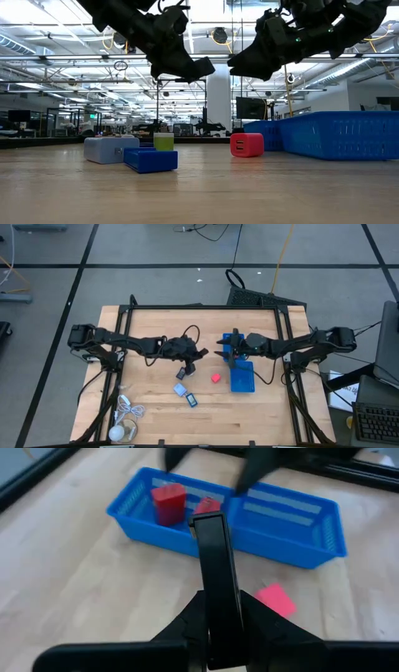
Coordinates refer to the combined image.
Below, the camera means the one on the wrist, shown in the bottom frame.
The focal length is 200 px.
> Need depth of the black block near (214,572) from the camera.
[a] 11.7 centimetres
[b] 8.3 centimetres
b
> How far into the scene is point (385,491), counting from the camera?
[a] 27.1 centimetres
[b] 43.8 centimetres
b
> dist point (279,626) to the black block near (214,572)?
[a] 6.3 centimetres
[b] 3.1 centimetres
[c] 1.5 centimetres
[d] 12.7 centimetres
b
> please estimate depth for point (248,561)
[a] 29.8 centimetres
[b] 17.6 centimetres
a
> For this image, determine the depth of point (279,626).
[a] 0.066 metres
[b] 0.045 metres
a
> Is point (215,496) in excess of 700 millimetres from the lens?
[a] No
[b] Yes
a
